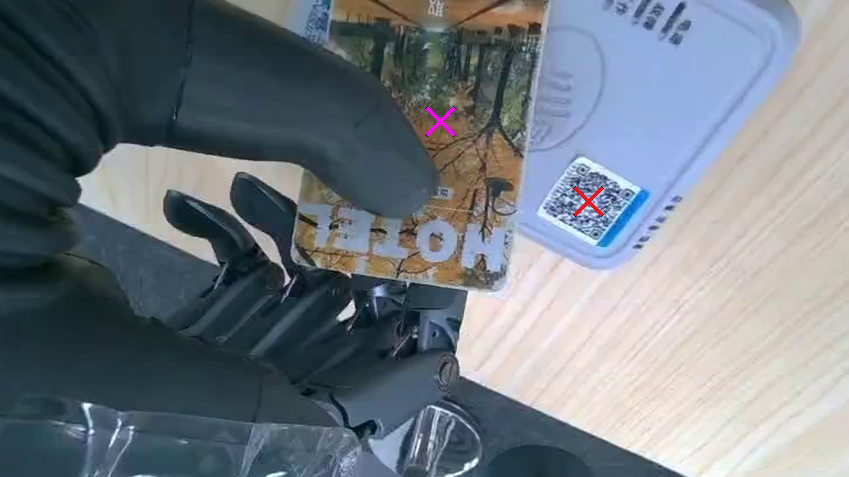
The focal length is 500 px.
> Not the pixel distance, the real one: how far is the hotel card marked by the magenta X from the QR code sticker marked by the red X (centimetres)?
From the hotel card marked by the magenta X to the QR code sticker marked by the red X it is 5.5 cm.
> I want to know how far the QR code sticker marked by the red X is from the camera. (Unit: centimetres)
From the viewpoint of this photo, the QR code sticker marked by the red X is 15.2 cm away.
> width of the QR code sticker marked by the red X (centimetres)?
The breadth of the QR code sticker marked by the red X is about 2.5 cm.
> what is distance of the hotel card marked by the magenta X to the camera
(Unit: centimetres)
The estimated depth of the hotel card marked by the magenta X from the camera is 12.6 cm.
